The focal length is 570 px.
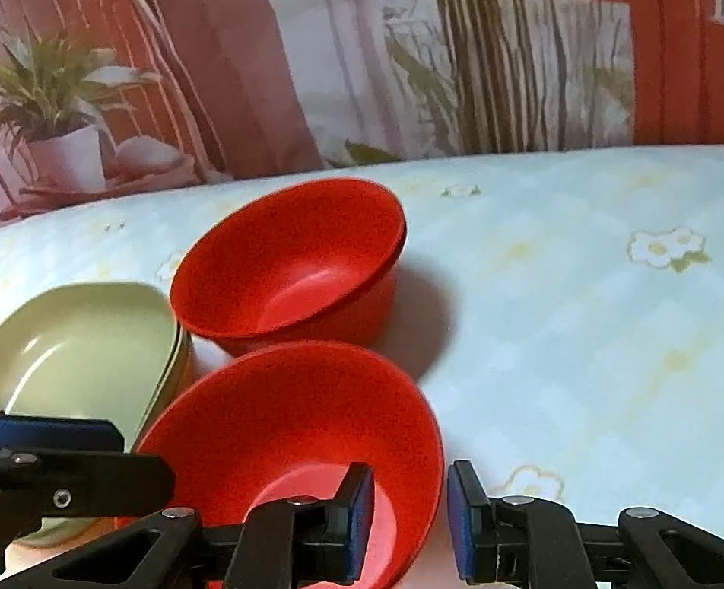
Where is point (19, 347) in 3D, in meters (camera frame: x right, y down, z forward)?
(-0.210, 0.028, 0.300)

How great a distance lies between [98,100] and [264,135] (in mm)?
202

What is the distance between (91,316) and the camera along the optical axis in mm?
309

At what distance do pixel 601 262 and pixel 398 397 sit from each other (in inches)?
6.34

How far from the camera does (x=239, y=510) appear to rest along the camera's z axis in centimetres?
19.1

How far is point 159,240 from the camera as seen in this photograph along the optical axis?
431 millimetres

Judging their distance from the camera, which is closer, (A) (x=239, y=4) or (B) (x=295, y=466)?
(B) (x=295, y=466)

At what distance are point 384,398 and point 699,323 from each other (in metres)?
0.16

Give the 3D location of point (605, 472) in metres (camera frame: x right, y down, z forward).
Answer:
(0.089, 0.065, 0.188)

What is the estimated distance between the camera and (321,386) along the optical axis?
192 millimetres

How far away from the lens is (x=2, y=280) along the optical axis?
18.88 inches

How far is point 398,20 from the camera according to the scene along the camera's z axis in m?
0.41

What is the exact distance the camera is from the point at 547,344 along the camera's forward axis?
0.799 ft

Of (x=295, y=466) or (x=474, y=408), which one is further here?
(x=474, y=408)

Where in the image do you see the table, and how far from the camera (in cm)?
(702, 388), 20.0 cm

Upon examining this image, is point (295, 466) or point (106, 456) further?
point (295, 466)

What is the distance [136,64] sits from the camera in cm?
50.5

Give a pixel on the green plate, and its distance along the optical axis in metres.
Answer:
[80, 354], 0.311 metres

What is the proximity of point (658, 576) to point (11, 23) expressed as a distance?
0.71 meters
